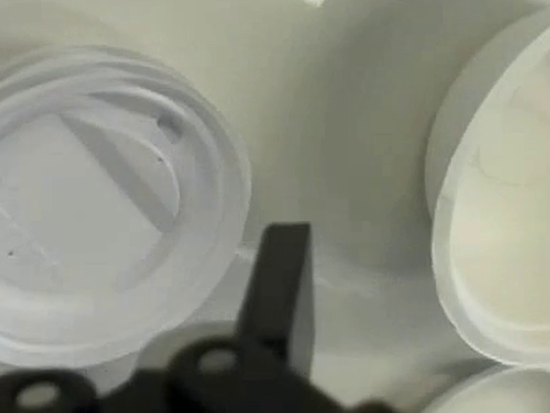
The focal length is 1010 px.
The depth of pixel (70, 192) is 0.310 m.
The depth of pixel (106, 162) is 0.310 m.
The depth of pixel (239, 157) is 0.316 m.
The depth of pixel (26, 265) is 0.314 m.
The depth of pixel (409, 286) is 0.406 m.
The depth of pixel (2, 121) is 0.288 m.
